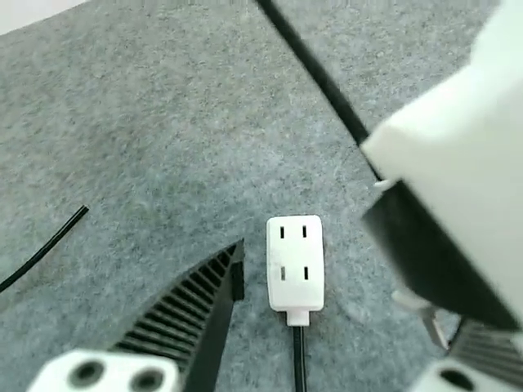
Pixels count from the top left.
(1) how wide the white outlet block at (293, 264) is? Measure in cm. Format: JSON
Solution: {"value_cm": 2.9}
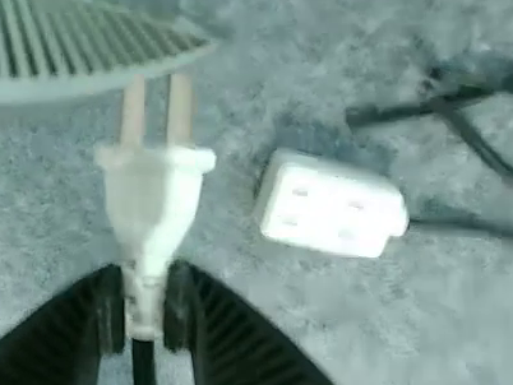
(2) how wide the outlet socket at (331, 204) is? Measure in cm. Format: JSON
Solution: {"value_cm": 3.3}
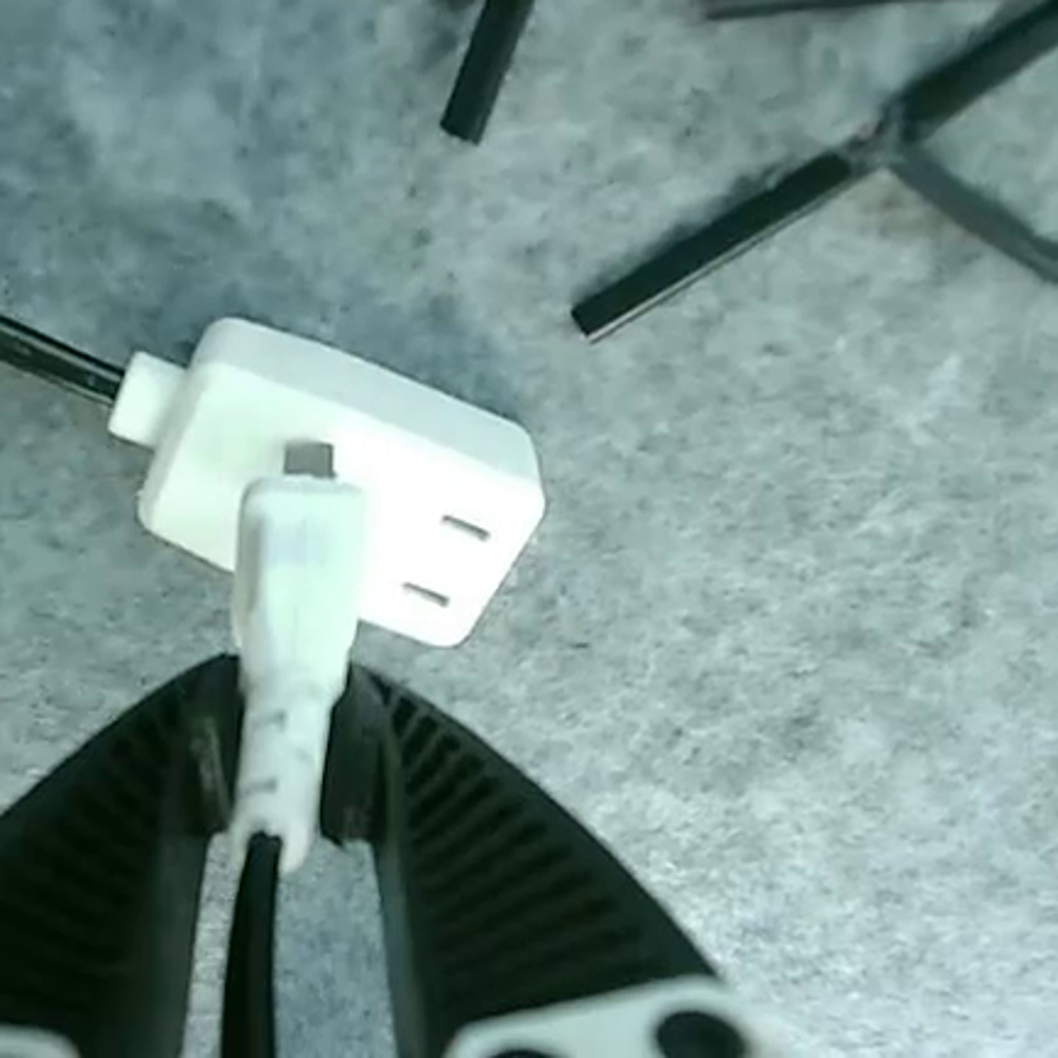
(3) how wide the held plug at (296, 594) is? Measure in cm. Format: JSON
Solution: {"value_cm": 1.1}
